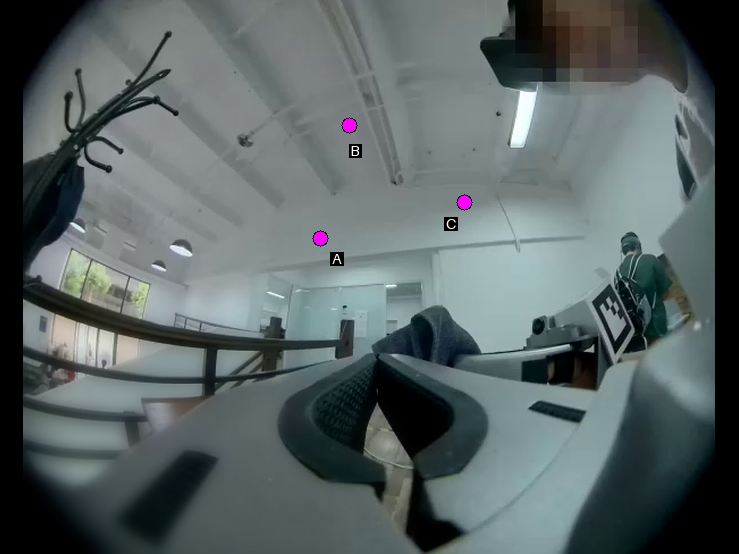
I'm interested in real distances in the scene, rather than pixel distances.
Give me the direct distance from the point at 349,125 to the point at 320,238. 2.32 m
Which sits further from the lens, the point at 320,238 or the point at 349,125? the point at 320,238
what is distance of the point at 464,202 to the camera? 3.02 m
